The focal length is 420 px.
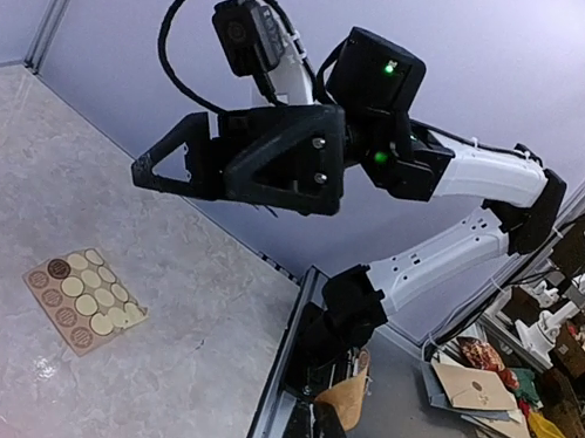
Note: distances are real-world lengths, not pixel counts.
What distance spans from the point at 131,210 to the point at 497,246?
52.0 cm

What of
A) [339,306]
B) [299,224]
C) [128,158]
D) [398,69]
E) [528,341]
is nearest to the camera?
[398,69]

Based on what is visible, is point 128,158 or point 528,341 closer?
point 128,158

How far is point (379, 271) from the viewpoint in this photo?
51.5 cm

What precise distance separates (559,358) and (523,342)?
1954 mm

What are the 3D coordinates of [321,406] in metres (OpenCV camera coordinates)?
(0.006, 0.043, 0.088)

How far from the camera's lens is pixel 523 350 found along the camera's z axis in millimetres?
1128

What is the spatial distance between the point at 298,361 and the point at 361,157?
321 millimetres

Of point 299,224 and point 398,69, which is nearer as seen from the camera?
point 398,69

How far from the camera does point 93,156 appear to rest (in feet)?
2.040

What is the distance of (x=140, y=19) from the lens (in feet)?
2.200

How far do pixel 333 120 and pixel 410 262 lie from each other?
1.009 feet

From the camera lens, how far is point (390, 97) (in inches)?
12.53

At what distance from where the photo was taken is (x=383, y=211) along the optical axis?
2.342 ft

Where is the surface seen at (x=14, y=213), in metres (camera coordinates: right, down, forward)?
(-0.347, -0.005, 0.438)

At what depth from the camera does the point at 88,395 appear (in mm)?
345

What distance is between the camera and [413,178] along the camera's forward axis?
0.358m

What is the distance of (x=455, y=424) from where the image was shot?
0.658 metres

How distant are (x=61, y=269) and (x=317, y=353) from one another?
35.1 cm

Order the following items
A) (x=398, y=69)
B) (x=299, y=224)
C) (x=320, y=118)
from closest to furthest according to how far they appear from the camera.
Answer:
(x=320, y=118), (x=398, y=69), (x=299, y=224)

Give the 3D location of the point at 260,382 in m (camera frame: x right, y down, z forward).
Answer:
(-0.041, 0.207, 0.499)

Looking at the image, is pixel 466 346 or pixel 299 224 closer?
pixel 299 224

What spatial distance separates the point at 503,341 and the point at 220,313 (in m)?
0.984
